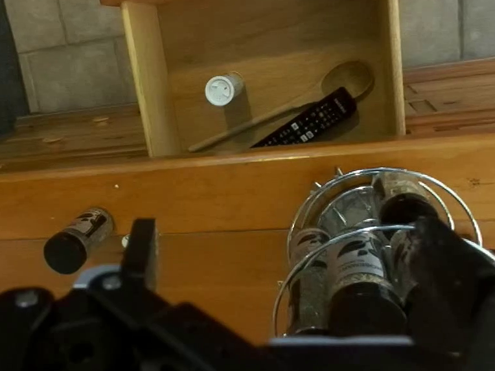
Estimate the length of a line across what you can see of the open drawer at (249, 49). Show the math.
Physical size ≈ 33.7 cm
Edge pixels: (131, 60), (399, 37)
Size in pixels = √((399 - 131)² + (60 - 37)²) = 269 px
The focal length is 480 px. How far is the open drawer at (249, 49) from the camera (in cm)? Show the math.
Depth = focal length × physical size / size in pixels = 480 × 33.7 / 269 = 60.1 cm
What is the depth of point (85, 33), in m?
1.370
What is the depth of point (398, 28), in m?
0.547
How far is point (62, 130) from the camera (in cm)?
117.0
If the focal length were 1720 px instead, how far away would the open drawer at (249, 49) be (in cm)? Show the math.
Depth = focal length × physical size / size in pixels = 1720 × 33.7 / 269 = 215.5 cm
